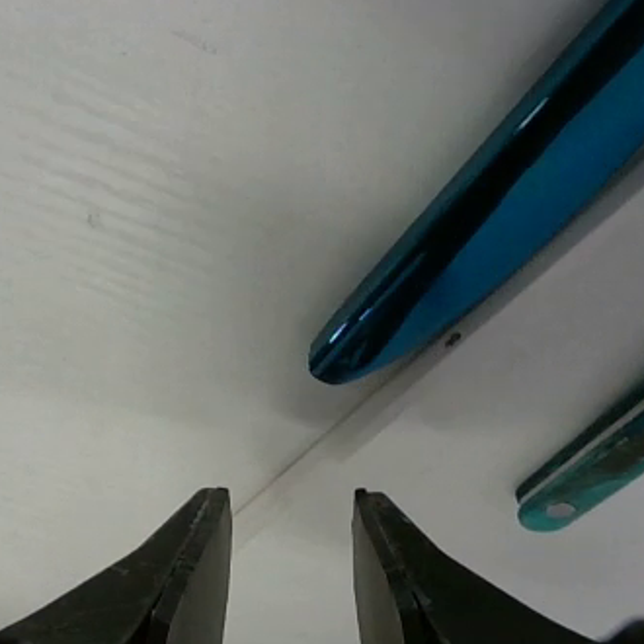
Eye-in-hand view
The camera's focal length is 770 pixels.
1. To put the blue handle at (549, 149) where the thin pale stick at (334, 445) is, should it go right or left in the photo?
Left
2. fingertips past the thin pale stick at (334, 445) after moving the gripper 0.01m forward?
No
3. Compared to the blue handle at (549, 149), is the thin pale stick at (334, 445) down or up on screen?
Down
